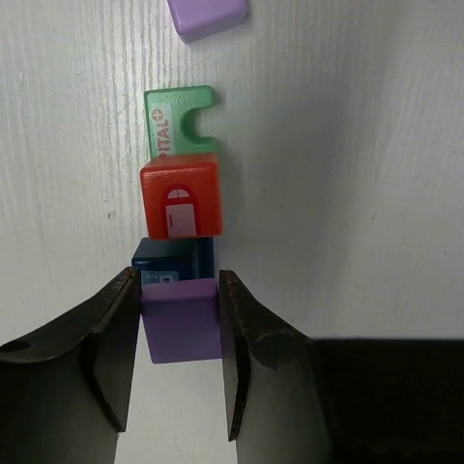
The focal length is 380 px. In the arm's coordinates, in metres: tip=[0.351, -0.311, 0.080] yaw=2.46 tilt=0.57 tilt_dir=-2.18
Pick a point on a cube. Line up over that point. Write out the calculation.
Cube: pixel (187, 258)
Going straight down, the gripper lands at: (180, 278)
Offset right in the picture: about 0.001 m
Offset up in the picture: about -0.001 m
Picture right, in the arm's axes = (cos(yaw), sin(yaw)) = (cos(2.46), sin(2.46)) = (-0.777, 0.630)
Picture up, in the arm's axes = (-sin(yaw), cos(yaw)) = (-0.630, -0.777)
Move = offset right * picture right + offset up * picture up = 0.001 * (-0.777, 0.630) + (-0.001) * (-0.630, -0.777) = (0.000, 0.001) m
New position = tip + move = (0.351, -0.311) + (0.000, 0.001) = (0.351, -0.310) m
Distance to move = sqrt(0.000^2 + 0.001^2) = 0.001 m
Lined up already (within 0.02 m)? 0.001 < 0.02, so yes
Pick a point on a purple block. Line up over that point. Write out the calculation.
Purple block: pixel (178, 309)
Going straight down, the gripper lands at: (180, 278)
Offset right in the picture: about 0.001 m
Offset up in the picture: about -0.009 m
Picture right, in the arm's axes = (cos(yaw), sin(yaw)) = (cos(2.46), sin(2.46)) = (-0.777, 0.630)
Picture up, in the arm's axes = (-sin(yaw), cos(yaw)) = (-0.630, -0.777)
Move = offset right * picture right + offset up * picture up = 0.001 * (-0.777, 0.630) + (-0.009) * (-0.630, -0.777) = (0.005, 0.008) m
New position = tip + move = (0.351, -0.311) + (0.005, 0.008) = (0.356, -0.303) m
Distance to move = sqrt(0.005^2 + 0.008^2) = 0.009 m
Lined up already (within 0.02 m)? 0.009 < 0.02, so yes
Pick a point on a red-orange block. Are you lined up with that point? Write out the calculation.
Red-orange block: pixel (180, 186)
Going straight down, the gripper lands at: (180, 278)
Offset right in the picture: about 0.000 m
Offset up in the picture: about 0.036 m
Picture right, in the arm's axes = (cos(yaw), sin(yaw)) = (cos(2.46), sin(2.46)) = (-0.777, 0.630)
Picture up, in the arm's axes = (-sin(yaw), cos(yaw)) = (-0.630, -0.777)
Move = offset right * picture right + offset up * picture up = 0.000 * (-0.777, 0.630) + 0.036 * (-0.630, -0.777) = (-0.023, -0.028) m
New position = tip + move = (0.351, -0.311) + (-0.023, -0.028) = (0.328, -0.339) m
Distance to move = sqrt((-0.023)^2 + (-0.028)^2) = 0.036 m
Lined up (within 0.02 m)? 0.036 >= 0.02, so no
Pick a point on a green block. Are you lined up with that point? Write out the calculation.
Green block: pixel (169, 106)
Going straight down, the gripper lands at: (180, 278)
Offset right in the picture: about -0.007 m
Offset up in the picture: about 0.065 m
Picture right, in the arm's axes = (cos(yaw), sin(yaw)) = (cos(2.46), sin(2.46)) = (-0.777, 0.630)
Picture up, in the arm's axes = (-sin(yaw), cos(yaw)) = (-0.630, -0.777)
Move = offset right * picture right + offset up * picture up = -0.007 * (-0.777, 0.630) + 0.065 * (-0.630, -0.777) = (-0.036, -0.055) m
New position = tip + move = (0.351, -0.311) + (-0.036, -0.055) = (0.315, -0.366) m
Distance to move = sqrt((-0.036)^2 + (-0.055)^2) = 0.066 m
Lined up (within 0.02 m)? 0.066 >= 0.02, so no
